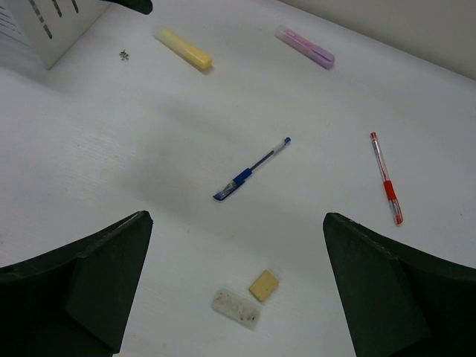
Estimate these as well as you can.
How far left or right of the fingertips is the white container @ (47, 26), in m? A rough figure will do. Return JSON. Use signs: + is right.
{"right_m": -0.26}
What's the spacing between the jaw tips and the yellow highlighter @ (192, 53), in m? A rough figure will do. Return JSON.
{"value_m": 0.39}
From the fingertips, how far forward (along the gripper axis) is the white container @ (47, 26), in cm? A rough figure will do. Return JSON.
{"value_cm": 34}
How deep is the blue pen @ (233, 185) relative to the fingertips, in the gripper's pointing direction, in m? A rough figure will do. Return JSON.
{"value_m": 0.17}
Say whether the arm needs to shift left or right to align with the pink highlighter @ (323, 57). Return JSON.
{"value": "right"}
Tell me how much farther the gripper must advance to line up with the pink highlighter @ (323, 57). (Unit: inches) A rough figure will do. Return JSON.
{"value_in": 16}
